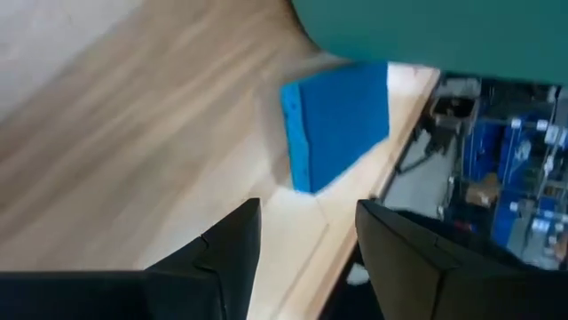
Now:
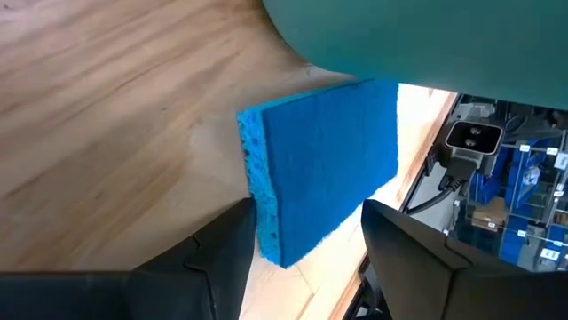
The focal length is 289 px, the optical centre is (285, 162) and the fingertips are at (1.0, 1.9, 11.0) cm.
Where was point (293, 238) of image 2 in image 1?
[318, 173]
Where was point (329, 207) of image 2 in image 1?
[342, 154]
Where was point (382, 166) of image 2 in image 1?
[377, 127]
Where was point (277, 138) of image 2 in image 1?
[309, 103]
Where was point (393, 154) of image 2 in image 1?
[385, 118]
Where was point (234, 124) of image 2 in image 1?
[276, 96]
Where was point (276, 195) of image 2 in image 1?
[308, 141]
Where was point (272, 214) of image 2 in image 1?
[305, 155]
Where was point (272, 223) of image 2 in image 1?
[304, 161]
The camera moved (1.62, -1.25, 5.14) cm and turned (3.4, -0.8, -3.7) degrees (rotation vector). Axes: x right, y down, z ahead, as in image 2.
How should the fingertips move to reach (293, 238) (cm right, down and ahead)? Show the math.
Match in image 1: (318, 173)
Lens distortion: small
With the camera's turn undone = (318, 173) rotated by (-3.4, 0.8, 3.7) degrees = (321, 193)
Shift in y = 193 - 238 = -45 px
Pixels from centre = 193 - 162 = 31 px
Depth = (focal length · move down - pixels from centre · move ahead) / shift = (289 · (-1.25) - 31 · 5.14) / (-45) = (-361.25 - 159.34) / (-45) = -520.59 / (-45) = 11.6 cm
Right of the camera = (x - centre x) · depth / focal length = (293 - 285) · 11.6 / 289 = 0.3 cm
Down from the camera = (y - centre y) · depth / focal length = (238 - 162) · 11.6 / 289 = 3.1 cm
Offset = (right, down, depth) - fingertips = (0.3, 3.1, 11.6) - (1.0, 1.9, 11.0) = (-0.7, 1.2, 0.6) cm
Between the fingers? maybe
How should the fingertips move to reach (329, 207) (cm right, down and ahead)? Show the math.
Match in image 1: (342, 154)
Lens distortion: small
With the camera's turn undone = (342, 154) rotated by (-3.4, 0.8, 3.7) degrees = (346, 175)
Shift in y = 175 - 207 = -32 px
Pixels from centre = 175 - 162 = 13 px
Depth = (focal length · move down - pixels from centre · move ahead) / shift = (289 · (-1.25) - 13 · 5.14) / (-32) = (-361.25 - 66.82) / (-32) = -428.07 / (-32) = 13.4 cm
Right of the camera = (x - centre x) · depth / focal length = (329 - 285) · 13.4 / 289 = 2.0 cm
Down from the camera = (y - centre y) · depth / focal length = (207 - 162) · 13.4 / 289 = 2.1 cm
Offset = (right, down, depth) - fingertips = (2.0, 2.1, 13.4) - (1.0, 1.9, 11.0) = (1.0, 0.2, 2.4) cm
Between the fingers? no
